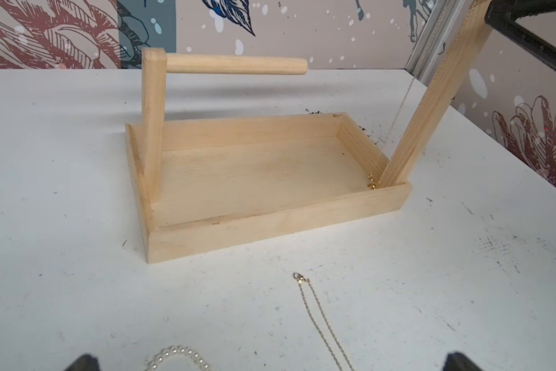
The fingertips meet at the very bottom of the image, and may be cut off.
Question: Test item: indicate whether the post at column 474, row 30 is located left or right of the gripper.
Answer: right

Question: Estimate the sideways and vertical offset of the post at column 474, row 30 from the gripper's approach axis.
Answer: right: 18.0 centimeters / up: 5.1 centimeters

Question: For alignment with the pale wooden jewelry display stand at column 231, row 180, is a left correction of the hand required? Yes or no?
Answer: yes

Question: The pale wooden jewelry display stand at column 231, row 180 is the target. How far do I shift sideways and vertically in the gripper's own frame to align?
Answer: left: 4.3 centimeters / down: 10.5 centimeters

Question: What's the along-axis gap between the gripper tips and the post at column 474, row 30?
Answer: 26.3 centimeters

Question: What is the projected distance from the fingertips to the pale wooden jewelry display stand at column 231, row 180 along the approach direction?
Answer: 29.5 centimeters

